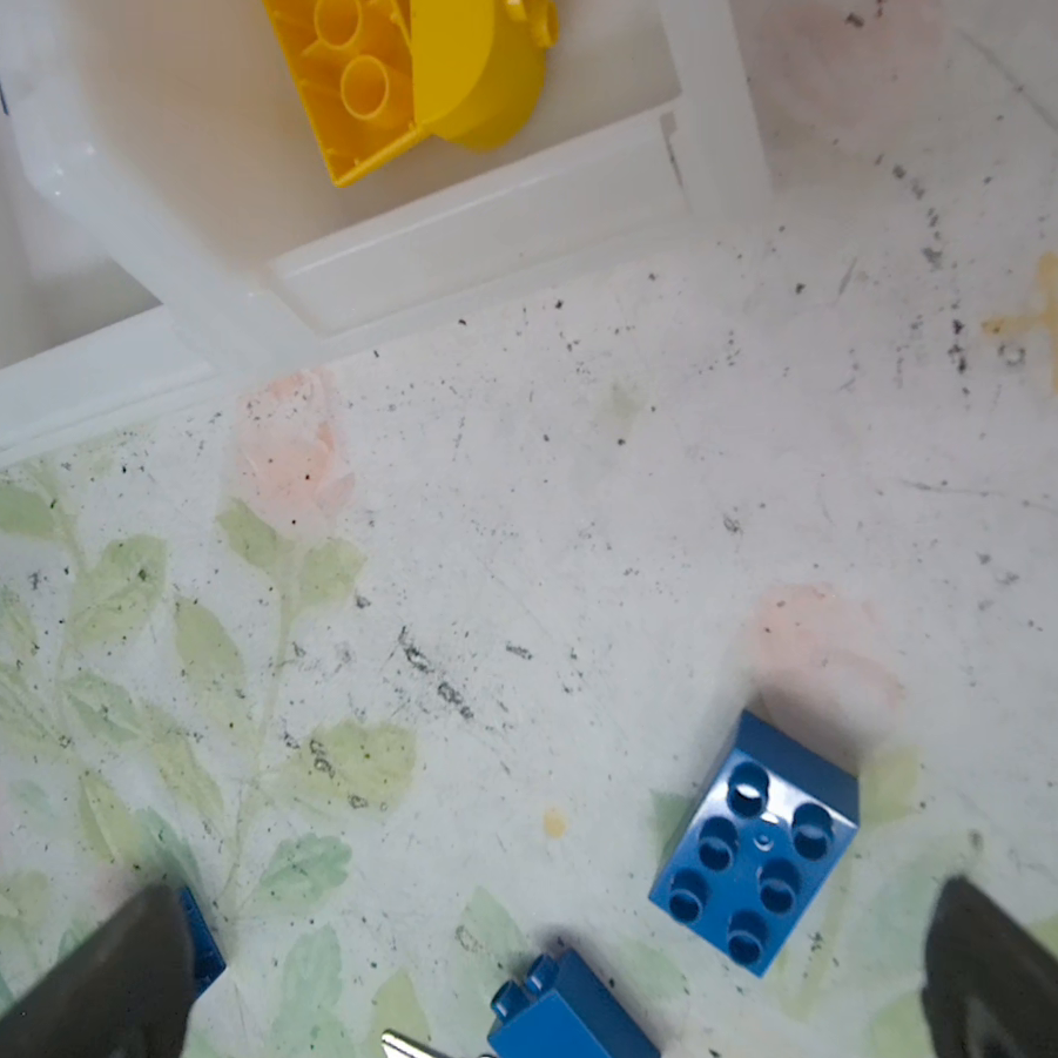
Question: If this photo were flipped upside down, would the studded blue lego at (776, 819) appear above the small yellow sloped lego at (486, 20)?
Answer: yes

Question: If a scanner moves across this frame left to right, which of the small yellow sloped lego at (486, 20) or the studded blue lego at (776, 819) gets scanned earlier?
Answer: the small yellow sloped lego

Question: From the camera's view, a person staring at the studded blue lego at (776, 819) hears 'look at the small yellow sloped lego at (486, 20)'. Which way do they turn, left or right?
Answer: left

